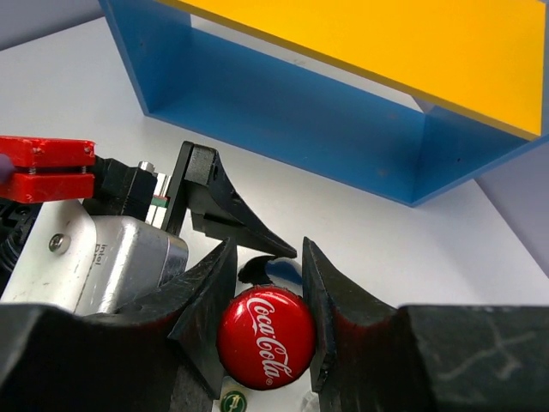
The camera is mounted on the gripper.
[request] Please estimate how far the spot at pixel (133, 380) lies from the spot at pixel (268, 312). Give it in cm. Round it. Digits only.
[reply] 5
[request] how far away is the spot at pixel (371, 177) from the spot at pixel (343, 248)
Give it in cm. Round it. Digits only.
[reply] 14
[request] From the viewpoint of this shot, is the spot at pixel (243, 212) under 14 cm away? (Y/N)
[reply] N
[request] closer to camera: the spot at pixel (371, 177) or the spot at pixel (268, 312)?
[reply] spot at pixel (268, 312)
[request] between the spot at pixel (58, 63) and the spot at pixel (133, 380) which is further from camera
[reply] spot at pixel (58, 63)
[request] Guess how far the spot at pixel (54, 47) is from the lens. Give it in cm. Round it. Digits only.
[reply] 59
